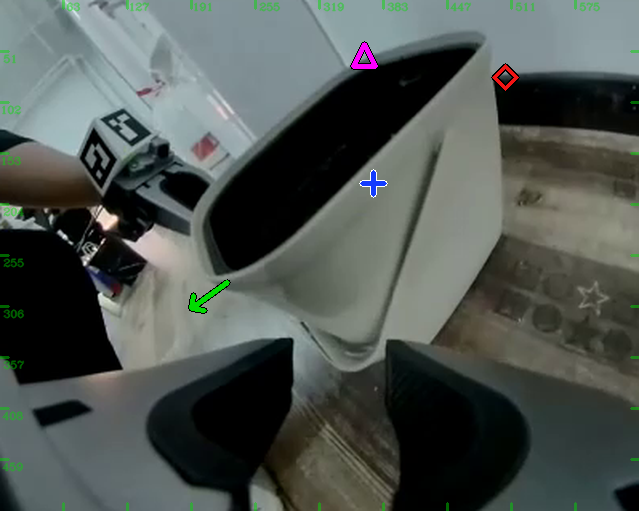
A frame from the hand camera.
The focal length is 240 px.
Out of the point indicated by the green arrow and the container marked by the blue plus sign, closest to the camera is the container marked by the blue plus sign.
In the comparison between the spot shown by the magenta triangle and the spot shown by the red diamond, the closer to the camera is the spot shown by the red diamond.
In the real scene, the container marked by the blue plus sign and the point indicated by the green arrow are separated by 65.9 cm, point to point.
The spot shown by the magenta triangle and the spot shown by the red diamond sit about 29.4 cm from each other.
